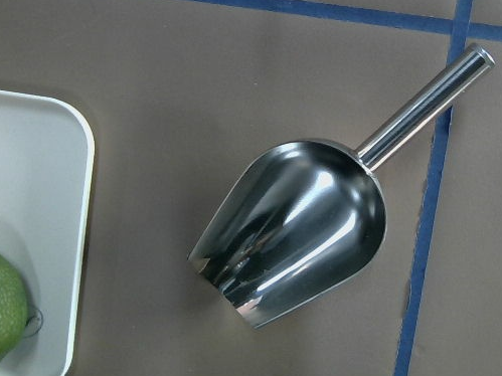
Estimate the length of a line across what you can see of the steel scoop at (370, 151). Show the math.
Actual span ≈ 23.3 cm
Edge pixels: (226, 297), (477, 45)
Apparent span = √((477 − 226)² + (297 − 45)²) = 356 px
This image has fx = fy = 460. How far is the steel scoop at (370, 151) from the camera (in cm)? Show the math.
Distance = focal length × actual span ÷ apparent span = 460 × 23.3 ÷ 356 = 30.1 cm
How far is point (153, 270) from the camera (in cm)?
34.6
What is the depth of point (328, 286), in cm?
31.1
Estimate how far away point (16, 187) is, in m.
0.343
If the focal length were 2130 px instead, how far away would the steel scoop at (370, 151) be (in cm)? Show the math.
Distance = focal length × actual span ÷ apparent span = 2130 × 23.3 ÷ 356 = 139.4 cm
